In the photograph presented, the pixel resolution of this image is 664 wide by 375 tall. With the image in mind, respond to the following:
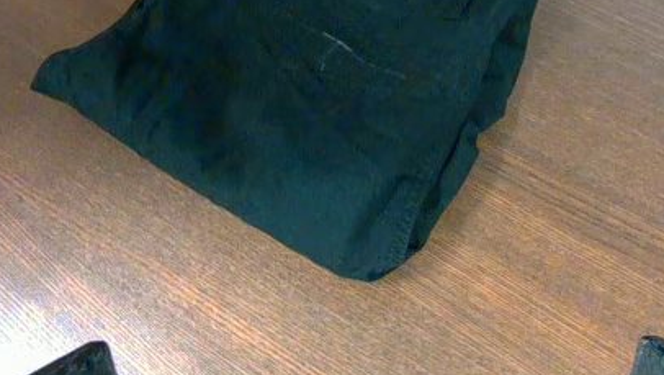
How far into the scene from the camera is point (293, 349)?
0.325 m

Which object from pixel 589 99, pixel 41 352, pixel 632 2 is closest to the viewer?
pixel 41 352

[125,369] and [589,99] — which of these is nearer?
[125,369]

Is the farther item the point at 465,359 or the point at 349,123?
the point at 349,123

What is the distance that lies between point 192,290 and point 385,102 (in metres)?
0.175

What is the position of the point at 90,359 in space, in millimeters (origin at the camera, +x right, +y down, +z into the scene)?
(-39, 28, 90)

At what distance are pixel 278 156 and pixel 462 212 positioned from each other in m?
0.128

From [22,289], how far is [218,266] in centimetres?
12.6

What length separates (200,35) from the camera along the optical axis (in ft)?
1.316

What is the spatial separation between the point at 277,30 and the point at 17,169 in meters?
0.212

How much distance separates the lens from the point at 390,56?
0.382 m

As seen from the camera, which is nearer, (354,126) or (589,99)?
(354,126)

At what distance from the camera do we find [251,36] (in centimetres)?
40.1

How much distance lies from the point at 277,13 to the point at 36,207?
0.220m

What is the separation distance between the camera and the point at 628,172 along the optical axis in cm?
35.7

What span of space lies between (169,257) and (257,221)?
0.068m

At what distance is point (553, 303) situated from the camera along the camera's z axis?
322 mm

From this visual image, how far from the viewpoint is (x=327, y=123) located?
35.2 centimetres

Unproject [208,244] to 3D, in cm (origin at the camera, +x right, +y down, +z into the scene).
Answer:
(-8.1, 3.8, 36.0)

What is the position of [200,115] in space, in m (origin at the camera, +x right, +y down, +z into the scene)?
(-0.086, -0.048, 0.360)

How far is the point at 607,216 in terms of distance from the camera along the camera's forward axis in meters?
0.344

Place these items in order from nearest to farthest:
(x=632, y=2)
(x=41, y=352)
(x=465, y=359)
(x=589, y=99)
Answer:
(x=465, y=359) → (x=41, y=352) → (x=589, y=99) → (x=632, y=2)

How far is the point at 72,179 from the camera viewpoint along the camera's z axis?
1.288 feet
